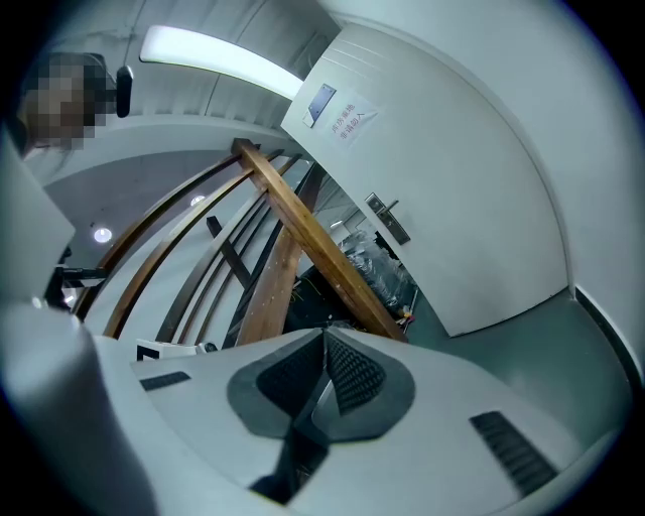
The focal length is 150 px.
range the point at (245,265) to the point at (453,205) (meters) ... 2.473
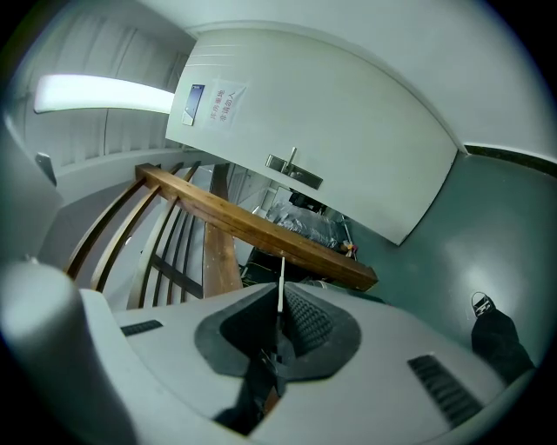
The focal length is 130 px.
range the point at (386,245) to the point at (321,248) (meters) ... 0.641
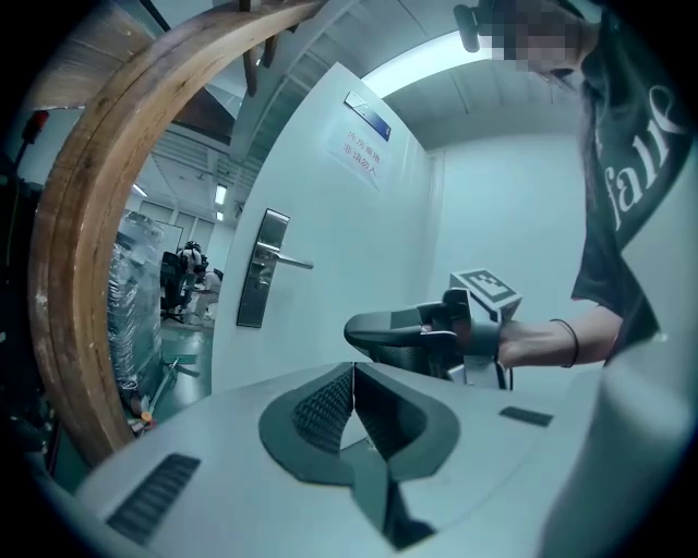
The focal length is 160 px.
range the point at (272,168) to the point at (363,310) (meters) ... 0.605
